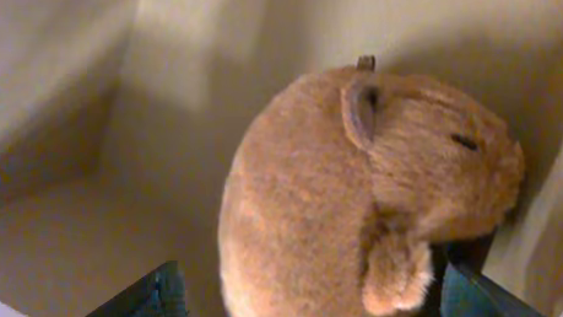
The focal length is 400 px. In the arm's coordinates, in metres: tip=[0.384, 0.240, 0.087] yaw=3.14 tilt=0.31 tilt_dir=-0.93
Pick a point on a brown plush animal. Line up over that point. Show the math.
Brown plush animal: pixel (378, 170)
Going straight down, the gripper lands at: (332, 245)
Error right in the image ≈ 0.012 m
Error up in the image ≈ 0.022 m
Image right, in the arm's axes = (cos(yaw), sin(yaw)) = (cos(3.14), sin(3.14)) = (-1.000, 0.002)
Image up, in the arm's axes = (-sin(yaw), cos(yaw)) = (-0.002, -1.000)
Move = error right × image right + error up × image up = 0.012 × (-1.000, 0.002) + 0.022 × (-0.002, -1.000) = (-0.012, -0.022) m
New position = tip + move = (0.384, 0.240) + (-0.012, -0.022) = (0.372, 0.218) m
Distance to move = √((-0.012)² + (-0.022)²) = 0.025 m
Already lined up (within 0.02 m)? 0.025 ≥ 0.02, so no
